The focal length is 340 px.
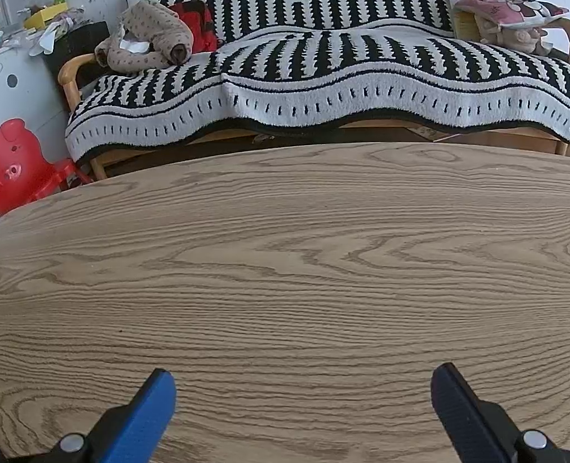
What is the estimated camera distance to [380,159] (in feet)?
1.305

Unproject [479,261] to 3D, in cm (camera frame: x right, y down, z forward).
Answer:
(16.5, 2.1, 25.5)

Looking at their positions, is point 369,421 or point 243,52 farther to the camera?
point 243,52

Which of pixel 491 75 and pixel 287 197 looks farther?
pixel 491 75

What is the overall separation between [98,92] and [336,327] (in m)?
1.189

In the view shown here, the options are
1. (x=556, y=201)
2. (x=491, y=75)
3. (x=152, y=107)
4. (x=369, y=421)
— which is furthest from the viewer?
(x=152, y=107)

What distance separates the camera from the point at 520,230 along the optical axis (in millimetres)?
274

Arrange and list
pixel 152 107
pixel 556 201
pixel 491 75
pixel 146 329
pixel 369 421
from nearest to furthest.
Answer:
1. pixel 369 421
2. pixel 146 329
3. pixel 556 201
4. pixel 491 75
5. pixel 152 107

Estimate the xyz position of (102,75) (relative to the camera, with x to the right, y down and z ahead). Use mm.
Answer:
(-704, -627, 1089)

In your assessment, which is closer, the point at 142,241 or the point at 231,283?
the point at 231,283

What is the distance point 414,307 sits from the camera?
233mm

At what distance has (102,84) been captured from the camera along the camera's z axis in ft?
3.370

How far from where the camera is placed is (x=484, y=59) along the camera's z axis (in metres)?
0.718

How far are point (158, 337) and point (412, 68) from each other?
0.826m

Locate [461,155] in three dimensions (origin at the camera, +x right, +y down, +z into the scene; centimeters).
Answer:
(22.1, -10.4, 38.7)

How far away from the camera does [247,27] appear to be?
1178mm

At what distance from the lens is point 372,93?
808 millimetres

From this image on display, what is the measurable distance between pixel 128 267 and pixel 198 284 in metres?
0.091

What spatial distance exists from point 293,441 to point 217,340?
0.311ft

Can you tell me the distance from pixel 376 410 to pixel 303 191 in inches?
9.54

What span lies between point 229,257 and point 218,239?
0.033 m

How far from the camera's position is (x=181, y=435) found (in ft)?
0.604

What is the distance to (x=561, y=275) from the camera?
0.225 meters
